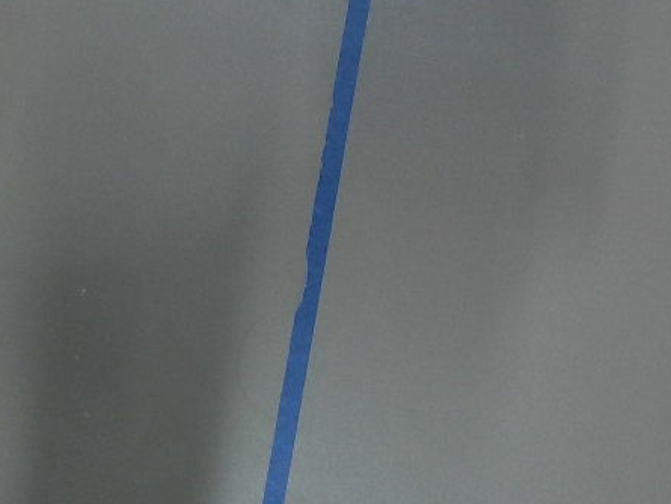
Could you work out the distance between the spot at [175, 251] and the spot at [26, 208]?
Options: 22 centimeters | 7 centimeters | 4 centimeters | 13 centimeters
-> 7 centimeters
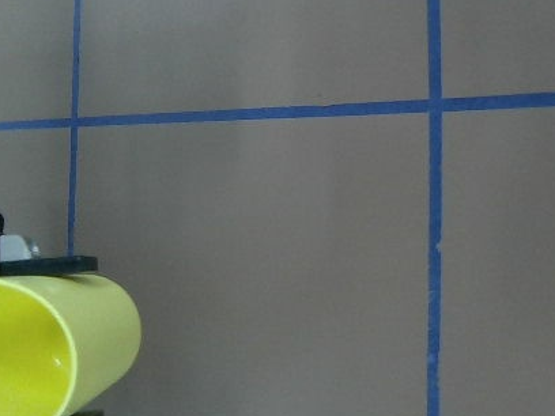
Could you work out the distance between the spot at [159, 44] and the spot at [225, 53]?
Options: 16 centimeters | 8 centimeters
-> 8 centimeters
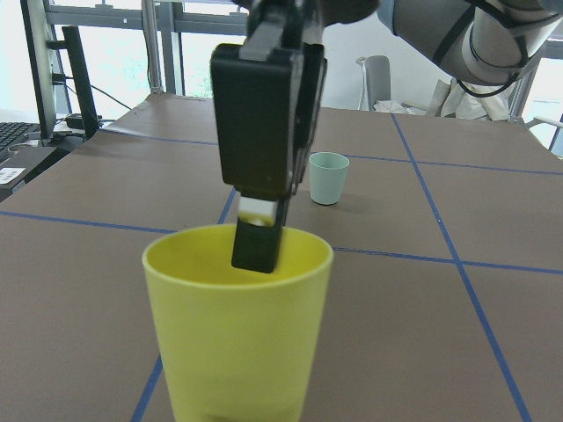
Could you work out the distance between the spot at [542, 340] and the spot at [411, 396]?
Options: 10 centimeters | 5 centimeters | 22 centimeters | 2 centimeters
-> 22 centimeters
